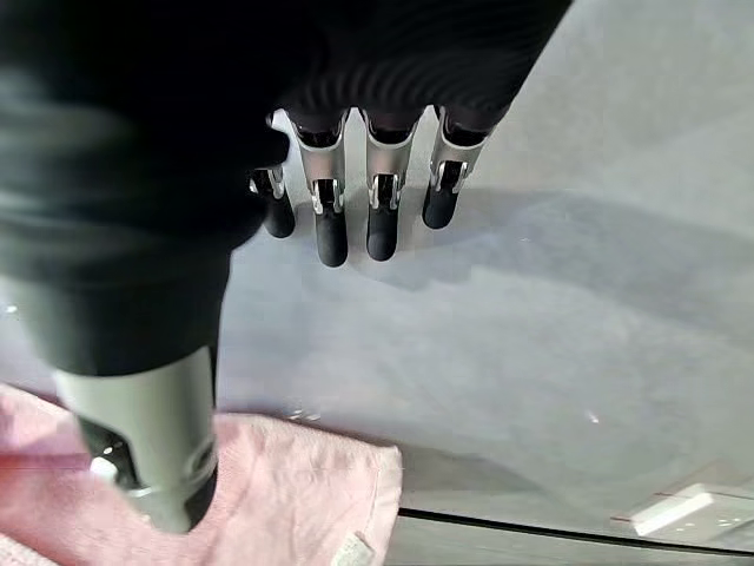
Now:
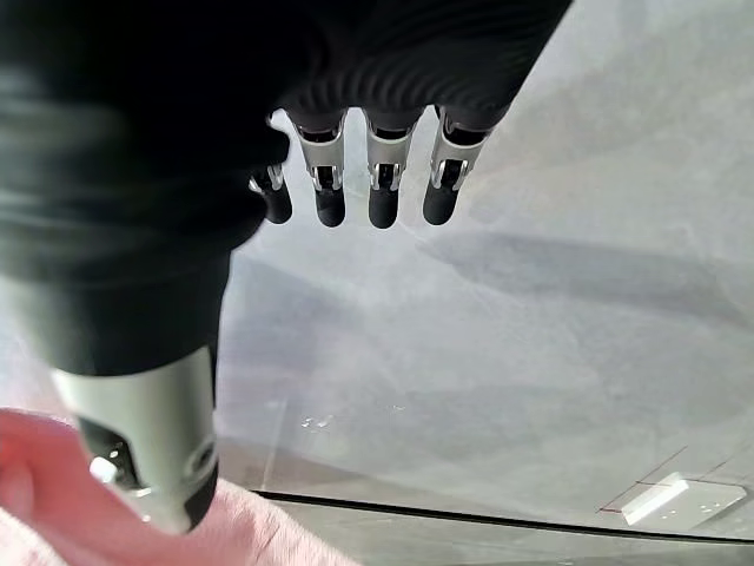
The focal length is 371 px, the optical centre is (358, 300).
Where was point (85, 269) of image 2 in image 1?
on the gripper
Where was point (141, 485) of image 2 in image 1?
on the gripper
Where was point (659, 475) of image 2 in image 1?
[680, 487]
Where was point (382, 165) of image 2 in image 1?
on the gripper
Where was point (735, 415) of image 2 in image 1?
out of view
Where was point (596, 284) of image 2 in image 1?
[661, 272]
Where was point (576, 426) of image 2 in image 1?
[604, 433]
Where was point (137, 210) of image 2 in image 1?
on the gripper
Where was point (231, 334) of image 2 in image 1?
hidden
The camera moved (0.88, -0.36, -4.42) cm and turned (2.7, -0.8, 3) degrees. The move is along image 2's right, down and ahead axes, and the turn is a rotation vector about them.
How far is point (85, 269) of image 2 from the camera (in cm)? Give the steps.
Match in image 1: it moves with the camera, so can't triangulate
Estimated depth ≈ 4.8 cm
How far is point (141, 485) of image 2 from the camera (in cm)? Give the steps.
Match in image 1: it moves with the camera, so can't triangulate
Estimated depth ≈ 7.1 cm
